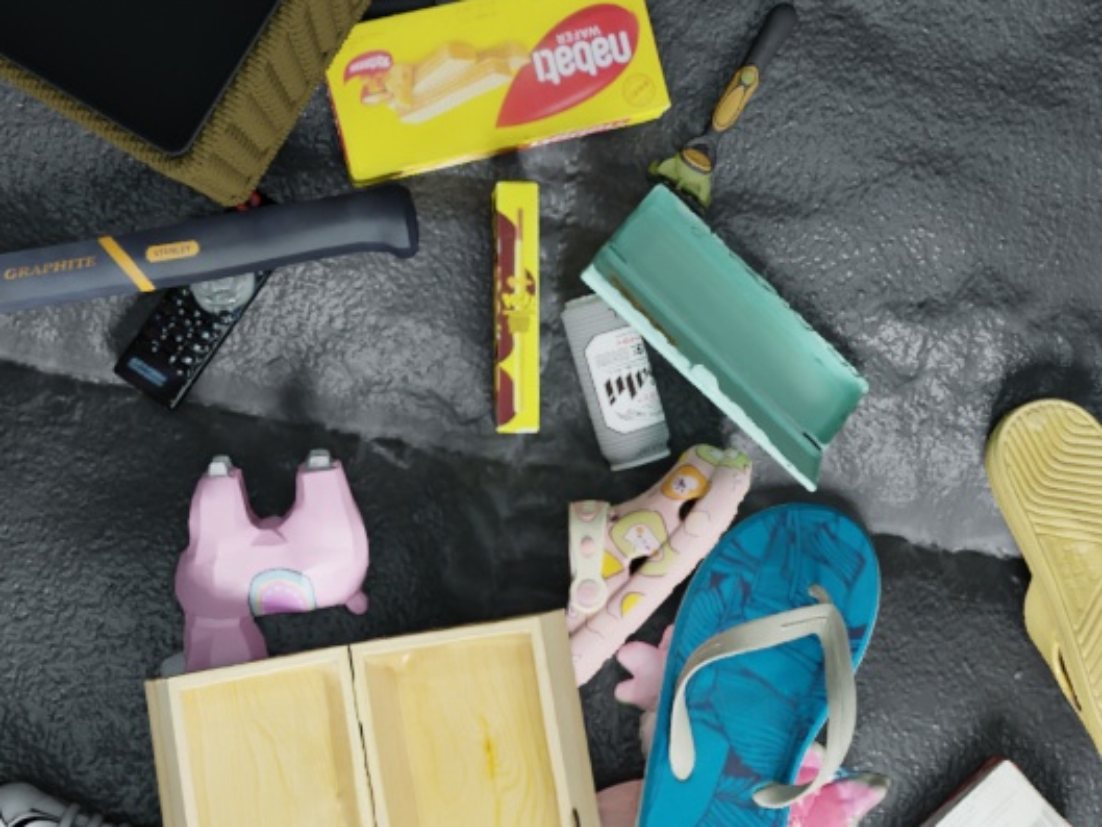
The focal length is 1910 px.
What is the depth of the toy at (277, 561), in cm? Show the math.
Edge pixels: (224, 456), (224, 666)
Physical span ≈ 12.5 cm
Apparent span = 666 - 456 = 210 px
Depth = focal length · physical span / apparent span = 1910 · 12.5 / 210 = 113.7 cm
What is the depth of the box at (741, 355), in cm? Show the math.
Edge pixels: (619, 225), (834, 438)
Physical span ≈ 18.2 cm
Apparent span = √((834 - 619)² + (438 - 225)²) = 303 px
Depth = focal length · physical span / apparent span = 1910 · 18.2 / 303 = 114.7 cm
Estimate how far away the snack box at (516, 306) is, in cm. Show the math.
Edge pixels: (516, 180), (516, 434)
Physical span ≈ 15.3 cm
Apparent span = 434 - 180 = 254 px
Depth = focal length · physical span / apparent span = 1910 · 15.3 / 254 = 115.1 cm
